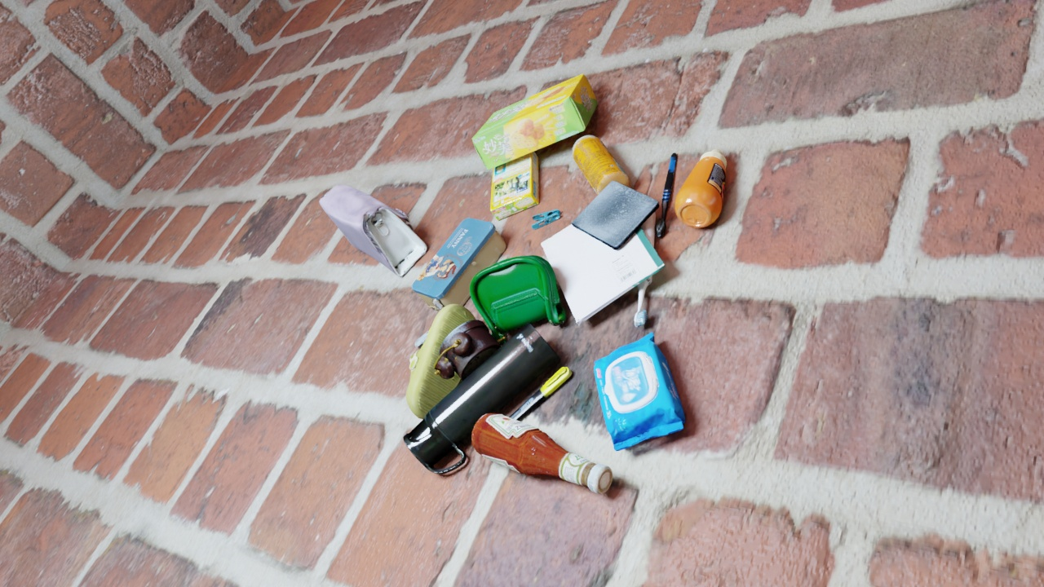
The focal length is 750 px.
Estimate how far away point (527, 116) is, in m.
1.37
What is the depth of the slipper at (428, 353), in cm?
114.9
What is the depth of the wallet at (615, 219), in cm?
114.5
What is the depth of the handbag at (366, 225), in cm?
144.6
